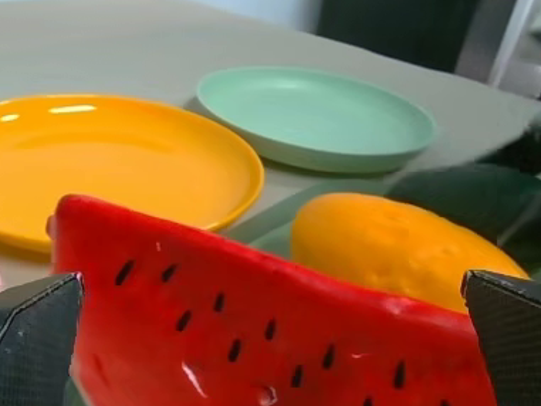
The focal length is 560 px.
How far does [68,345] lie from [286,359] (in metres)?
0.070

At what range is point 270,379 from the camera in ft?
0.486

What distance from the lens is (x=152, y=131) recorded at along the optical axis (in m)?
0.395

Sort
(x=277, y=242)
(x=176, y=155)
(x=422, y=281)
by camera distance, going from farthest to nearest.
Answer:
1. (x=176, y=155)
2. (x=277, y=242)
3. (x=422, y=281)

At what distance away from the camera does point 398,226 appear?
0.747 feet

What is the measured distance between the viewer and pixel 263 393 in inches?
5.86

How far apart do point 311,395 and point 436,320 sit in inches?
1.48

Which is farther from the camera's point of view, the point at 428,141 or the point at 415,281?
the point at 428,141

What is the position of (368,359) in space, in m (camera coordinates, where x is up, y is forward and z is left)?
(-0.040, 0.142, -0.025)

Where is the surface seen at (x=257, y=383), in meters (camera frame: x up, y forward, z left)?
(-0.049, 0.149, 0.003)

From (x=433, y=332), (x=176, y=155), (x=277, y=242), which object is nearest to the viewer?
(x=433, y=332)

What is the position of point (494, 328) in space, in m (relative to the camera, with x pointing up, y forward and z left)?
(-0.021, 0.094, -0.037)

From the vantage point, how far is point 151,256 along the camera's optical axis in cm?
15.2

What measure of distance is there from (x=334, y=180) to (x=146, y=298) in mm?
247

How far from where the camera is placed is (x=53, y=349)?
0.083 meters

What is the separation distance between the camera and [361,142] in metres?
0.445

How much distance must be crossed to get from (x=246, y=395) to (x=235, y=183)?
8.02 inches

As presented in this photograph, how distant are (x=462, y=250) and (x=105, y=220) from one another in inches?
5.34

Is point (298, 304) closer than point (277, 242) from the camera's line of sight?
Yes

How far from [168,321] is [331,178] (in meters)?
0.251

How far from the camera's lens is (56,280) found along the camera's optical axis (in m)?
0.091

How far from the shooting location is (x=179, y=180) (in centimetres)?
34.4

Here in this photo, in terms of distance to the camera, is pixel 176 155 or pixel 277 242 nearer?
pixel 277 242
